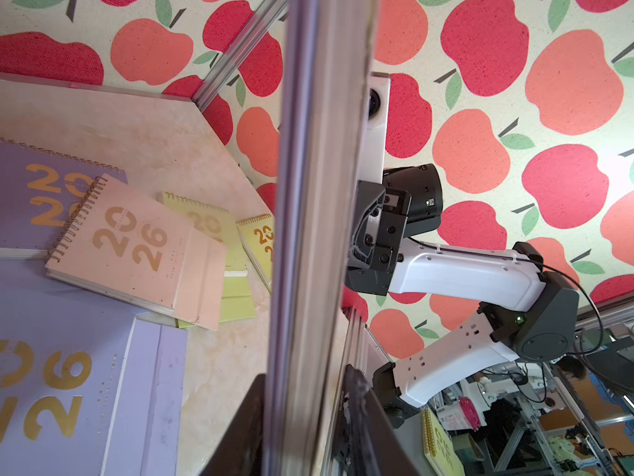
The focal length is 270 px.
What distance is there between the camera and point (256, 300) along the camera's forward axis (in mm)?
514

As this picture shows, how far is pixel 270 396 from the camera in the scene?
63 millimetres

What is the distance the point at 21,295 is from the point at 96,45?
1.323 feet

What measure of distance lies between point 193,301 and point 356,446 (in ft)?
1.168

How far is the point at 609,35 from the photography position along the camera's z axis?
1.694 ft

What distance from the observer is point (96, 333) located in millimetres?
278

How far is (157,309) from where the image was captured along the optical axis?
1.092 ft

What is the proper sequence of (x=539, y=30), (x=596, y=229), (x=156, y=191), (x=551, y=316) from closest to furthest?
(x=551, y=316) < (x=156, y=191) < (x=539, y=30) < (x=596, y=229)

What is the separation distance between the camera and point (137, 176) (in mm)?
425

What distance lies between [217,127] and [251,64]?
0.189 meters

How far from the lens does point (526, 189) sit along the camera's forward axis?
0.635 metres

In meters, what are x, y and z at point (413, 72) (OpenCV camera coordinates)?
(0.217, -0.353, 0.608)

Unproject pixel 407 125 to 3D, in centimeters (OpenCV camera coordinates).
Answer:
(21.7, -25.4, 64.7)

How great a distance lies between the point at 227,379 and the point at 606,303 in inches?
34.85

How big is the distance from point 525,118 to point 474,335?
46.7 cm

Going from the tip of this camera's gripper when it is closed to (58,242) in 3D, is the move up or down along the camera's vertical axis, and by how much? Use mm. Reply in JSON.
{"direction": "up", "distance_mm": 44}

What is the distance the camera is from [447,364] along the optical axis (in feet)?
1.432

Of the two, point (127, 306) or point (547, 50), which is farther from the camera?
point (547, 50)

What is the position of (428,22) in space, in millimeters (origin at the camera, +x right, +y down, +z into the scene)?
(238, -432, 572)

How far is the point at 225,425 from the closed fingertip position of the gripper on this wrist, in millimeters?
332

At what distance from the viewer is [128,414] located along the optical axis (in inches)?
10.67

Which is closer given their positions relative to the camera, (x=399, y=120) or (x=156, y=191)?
(x=156, y=191)

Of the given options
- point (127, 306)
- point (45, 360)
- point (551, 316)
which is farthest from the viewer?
point (551, 316)

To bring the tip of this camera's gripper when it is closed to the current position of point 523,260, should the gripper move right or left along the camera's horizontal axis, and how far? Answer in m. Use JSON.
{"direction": "right", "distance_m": 0.265}

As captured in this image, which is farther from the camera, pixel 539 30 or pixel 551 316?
pixel 539 30

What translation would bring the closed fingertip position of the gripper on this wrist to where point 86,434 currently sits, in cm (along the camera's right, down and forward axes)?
(-20.8, 12.0, 14.0)

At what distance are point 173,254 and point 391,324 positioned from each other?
68.0 cm
